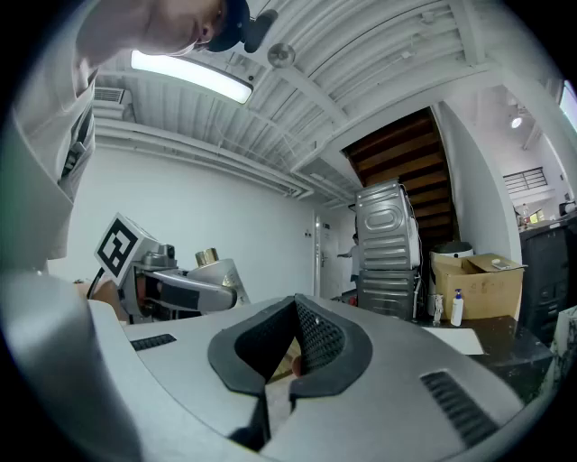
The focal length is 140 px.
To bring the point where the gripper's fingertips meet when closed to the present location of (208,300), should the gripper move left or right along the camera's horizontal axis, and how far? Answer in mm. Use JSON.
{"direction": "left", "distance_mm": 78}

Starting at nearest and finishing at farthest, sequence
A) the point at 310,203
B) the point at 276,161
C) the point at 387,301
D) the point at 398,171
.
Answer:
the point at 387,301 → the point at 398,171 → the point at 276,161 → the point at 310,203

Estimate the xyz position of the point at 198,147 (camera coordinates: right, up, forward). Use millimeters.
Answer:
(-1197, 1028, 1369)

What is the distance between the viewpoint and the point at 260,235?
217.0 centimetres

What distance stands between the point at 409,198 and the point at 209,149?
9.668 feet

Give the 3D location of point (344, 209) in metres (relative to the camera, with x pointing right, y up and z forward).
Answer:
(1.410, 0.516, 3.570)

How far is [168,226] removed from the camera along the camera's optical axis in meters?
1.376

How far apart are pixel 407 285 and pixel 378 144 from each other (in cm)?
165.0

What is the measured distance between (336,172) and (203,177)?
228.9 centimetres

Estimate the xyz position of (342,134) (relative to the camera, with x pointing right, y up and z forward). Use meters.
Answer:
(0.569, 1.093, 1.353)

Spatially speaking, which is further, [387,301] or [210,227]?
[210,227]

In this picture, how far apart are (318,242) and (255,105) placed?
2.724 m

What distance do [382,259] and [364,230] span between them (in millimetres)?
321

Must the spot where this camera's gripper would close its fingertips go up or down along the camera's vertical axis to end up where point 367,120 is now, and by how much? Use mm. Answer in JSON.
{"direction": "up", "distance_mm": 1199}

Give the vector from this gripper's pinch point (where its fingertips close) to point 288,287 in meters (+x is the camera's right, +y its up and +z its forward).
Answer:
(-0.087, -1.003, 2.222)

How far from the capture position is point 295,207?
2736mm

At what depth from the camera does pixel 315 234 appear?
2.980 m

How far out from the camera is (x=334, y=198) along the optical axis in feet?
10.234

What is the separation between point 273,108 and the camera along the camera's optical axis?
1.267 meters

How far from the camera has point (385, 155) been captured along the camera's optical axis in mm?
1490

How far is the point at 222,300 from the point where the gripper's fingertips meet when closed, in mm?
69

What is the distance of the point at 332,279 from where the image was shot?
3222 millimetres

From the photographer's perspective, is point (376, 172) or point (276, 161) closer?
point (376, 172)

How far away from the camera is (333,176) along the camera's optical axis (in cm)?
254.3

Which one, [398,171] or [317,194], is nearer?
[398,171]

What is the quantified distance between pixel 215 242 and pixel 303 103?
6.742 feet

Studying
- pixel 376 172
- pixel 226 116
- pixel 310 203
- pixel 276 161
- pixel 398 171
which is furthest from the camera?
pixel 310 203
